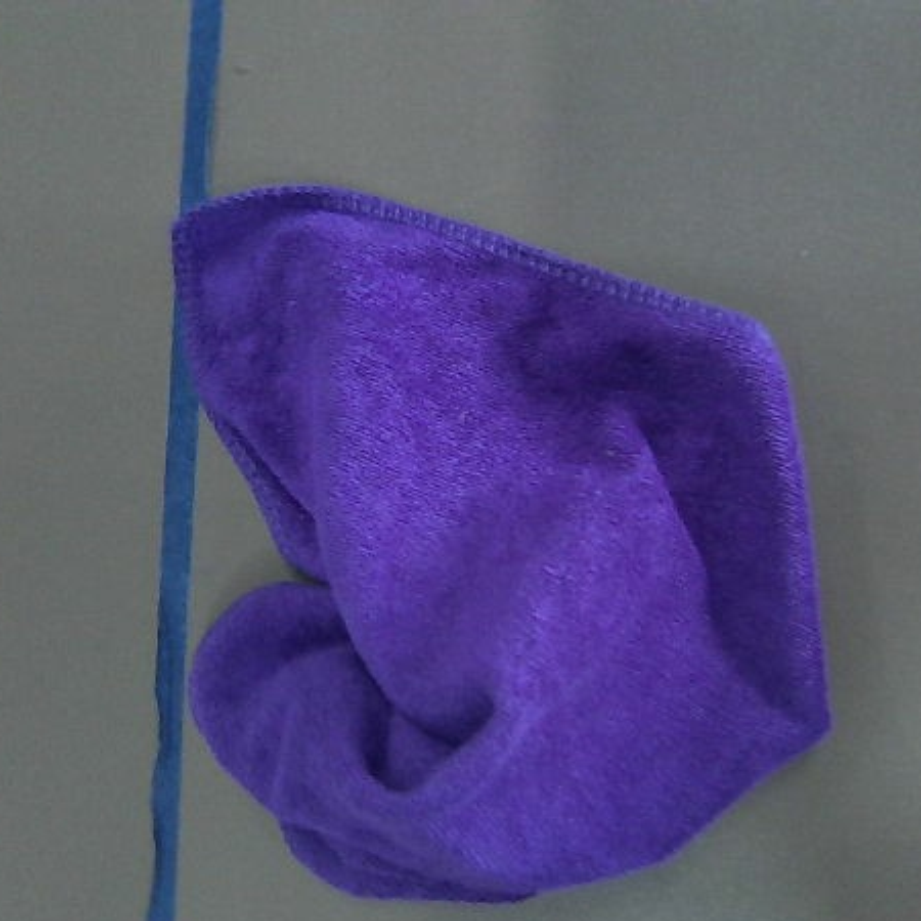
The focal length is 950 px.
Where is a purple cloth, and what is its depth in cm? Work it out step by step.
Pixel: (520, 455)
Edge pixels: (492, 234), (516, 896)
Span in pixels = sqrt((516 - 492)**2 + (896 - 234)**2) = 662 px
Real span ~ 16.9 cm
Distance from the camera = focal length * real span / span in pixels = 950 * 16.9 / 662 = 24.3 cm
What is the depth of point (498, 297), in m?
0.259
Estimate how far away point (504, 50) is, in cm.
25.5
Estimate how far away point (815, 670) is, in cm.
24.4
